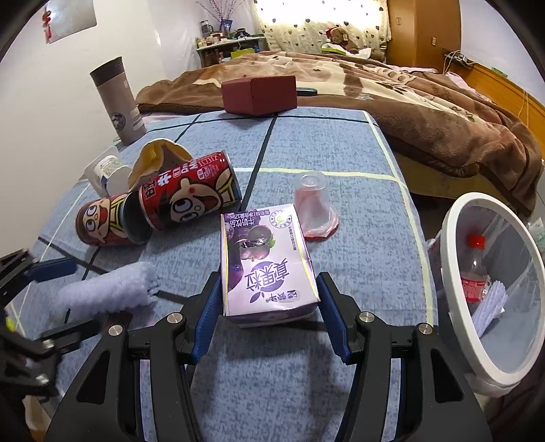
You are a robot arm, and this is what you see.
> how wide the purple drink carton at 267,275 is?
~4.9 cm
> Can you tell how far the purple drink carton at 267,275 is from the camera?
~11.0 cm
